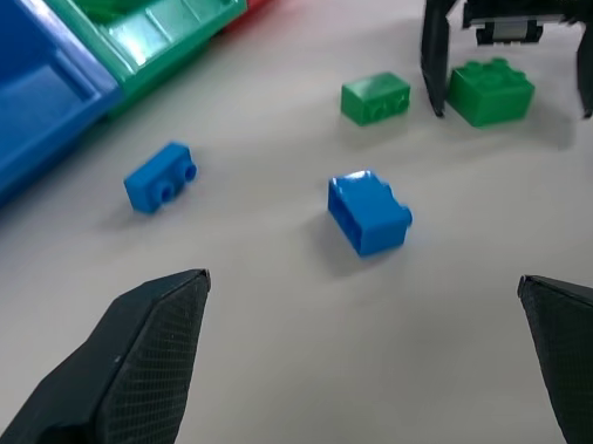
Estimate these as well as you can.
> Of the two ends of the x-interval covering the blue block at (362, 205) and the green block at (490, 93), which, right or left, is set by the green block at (490, 93)?
Right.
> From which side of the photo should a sideways-moving cover start so that the green block at (490, 93) stays visible longer than the blue block at (362, 205), right or left?
Left.
> With a gradient filter shading the upper part of the frame, which of the green block at (490, 93) or the blue block at (362, 205) receives heavier shading?
The green block.
> If this photo were flipped upside down, would the blue block at (362, 205) appear above the green block at (490, 93)?
Yes.
